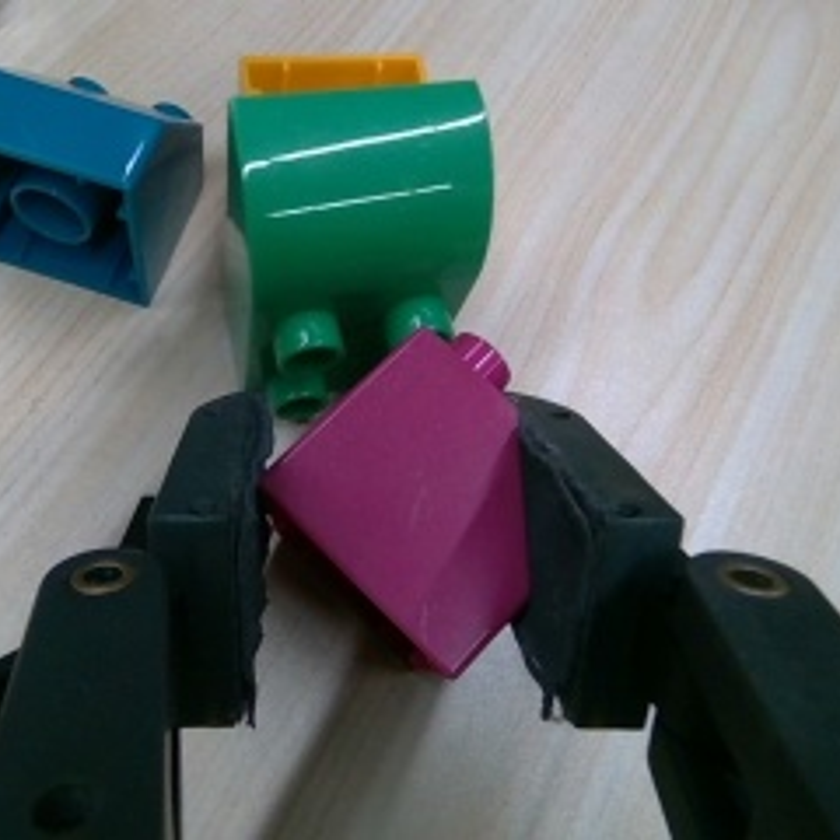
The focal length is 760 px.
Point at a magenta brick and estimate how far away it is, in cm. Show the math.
Location: (393, 484)
Edge pixels: (348, 398), (526, 577)
Span in pixels = sqrt((526 - 348)^2 + (577 - 398)^2) = 252 px
Real span ≈ 2.8 cm
Depth = focal length * real span / span in pixels = 760 * 2.8 / 252 = 8.4 cm
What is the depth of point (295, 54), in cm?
16.0
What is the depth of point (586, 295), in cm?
14.4
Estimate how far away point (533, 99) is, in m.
0.162
